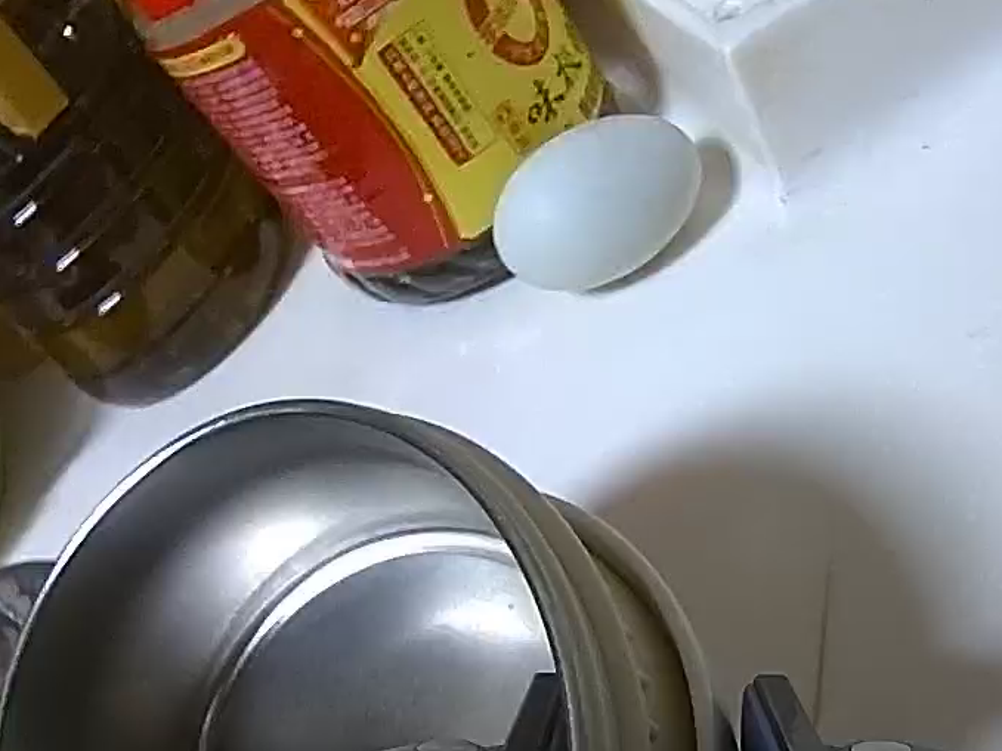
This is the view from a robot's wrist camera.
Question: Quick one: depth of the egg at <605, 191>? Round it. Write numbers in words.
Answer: thirty centimetres

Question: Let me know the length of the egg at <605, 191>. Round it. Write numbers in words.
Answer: six centimetres

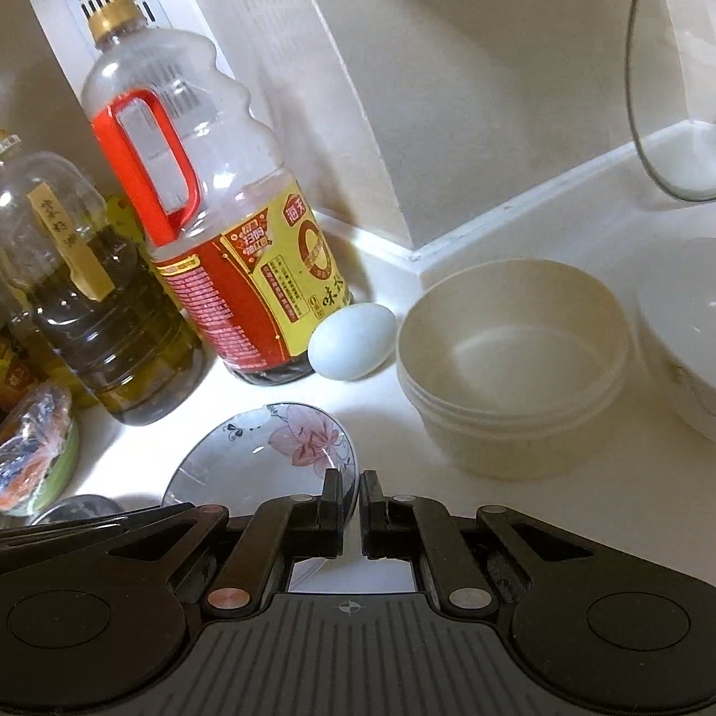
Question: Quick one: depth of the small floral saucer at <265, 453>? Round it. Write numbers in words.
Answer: nineteen centimetres

